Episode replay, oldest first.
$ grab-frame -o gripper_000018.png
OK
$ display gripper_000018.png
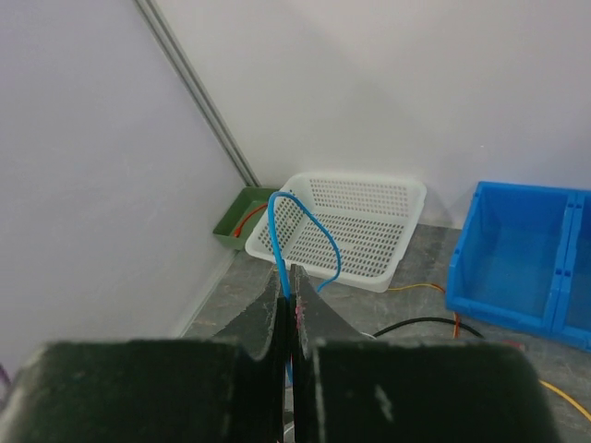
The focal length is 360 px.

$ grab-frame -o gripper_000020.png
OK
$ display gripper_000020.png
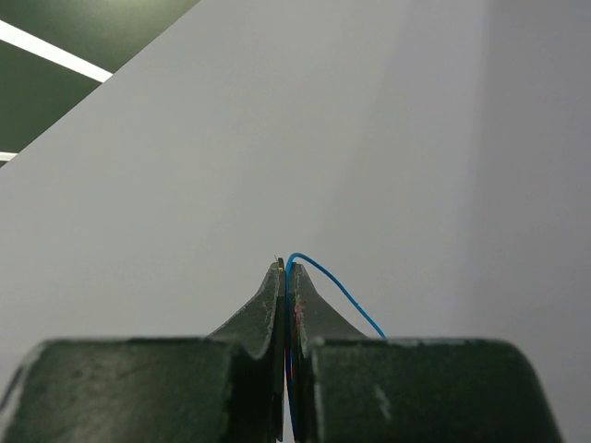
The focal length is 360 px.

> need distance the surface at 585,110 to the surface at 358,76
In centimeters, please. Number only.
24.4
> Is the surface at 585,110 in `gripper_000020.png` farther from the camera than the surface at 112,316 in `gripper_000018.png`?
no
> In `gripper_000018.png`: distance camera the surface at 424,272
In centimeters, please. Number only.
72.4
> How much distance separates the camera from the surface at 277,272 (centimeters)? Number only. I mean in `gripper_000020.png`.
13.2
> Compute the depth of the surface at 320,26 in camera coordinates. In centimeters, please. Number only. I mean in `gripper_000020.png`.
41.7
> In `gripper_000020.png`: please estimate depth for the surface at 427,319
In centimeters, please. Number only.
42.9
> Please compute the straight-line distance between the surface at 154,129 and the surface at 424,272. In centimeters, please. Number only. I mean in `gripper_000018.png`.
65.6
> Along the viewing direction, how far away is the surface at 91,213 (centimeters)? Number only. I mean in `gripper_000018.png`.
72.0
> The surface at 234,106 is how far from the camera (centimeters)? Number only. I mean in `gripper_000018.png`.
86.2
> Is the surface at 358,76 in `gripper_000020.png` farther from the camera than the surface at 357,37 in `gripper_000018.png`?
no
